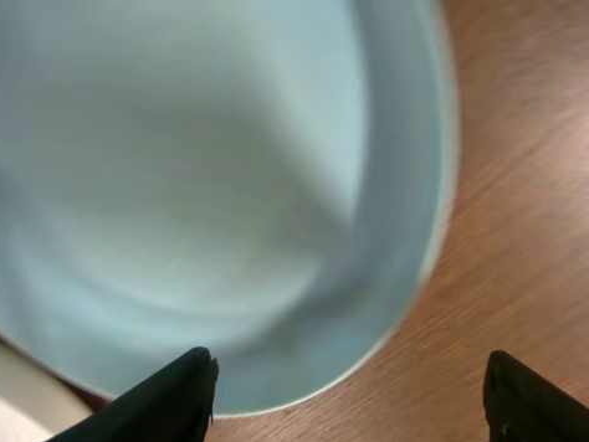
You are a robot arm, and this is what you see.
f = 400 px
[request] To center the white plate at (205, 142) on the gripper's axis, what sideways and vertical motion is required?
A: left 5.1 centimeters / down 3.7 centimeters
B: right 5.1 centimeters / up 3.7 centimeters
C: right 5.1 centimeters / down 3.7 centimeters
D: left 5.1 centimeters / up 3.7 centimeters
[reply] D: left 5.1 centimeters / up 3.7 centimeters
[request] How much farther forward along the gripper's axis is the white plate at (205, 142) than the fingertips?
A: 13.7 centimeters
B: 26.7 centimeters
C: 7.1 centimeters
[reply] C: 7.1 centimeters
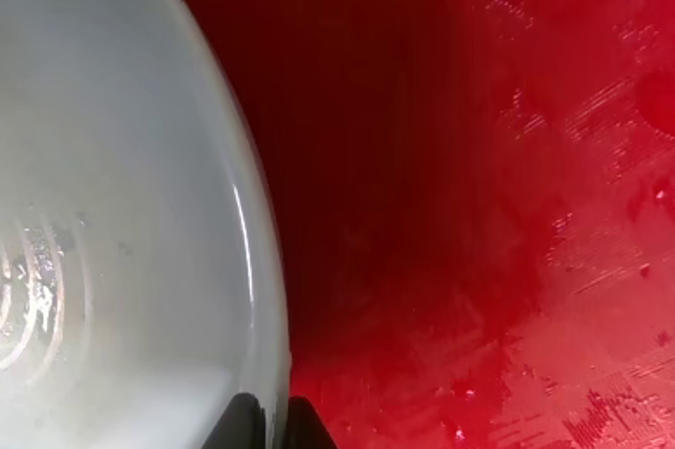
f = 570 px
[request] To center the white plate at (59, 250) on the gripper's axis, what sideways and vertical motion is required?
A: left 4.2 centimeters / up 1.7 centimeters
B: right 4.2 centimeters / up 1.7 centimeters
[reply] A: left 4.2 centimeters / up 1.7 centimeters
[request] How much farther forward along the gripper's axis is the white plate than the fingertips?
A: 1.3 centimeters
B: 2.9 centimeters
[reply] B: 2.9 centimeters
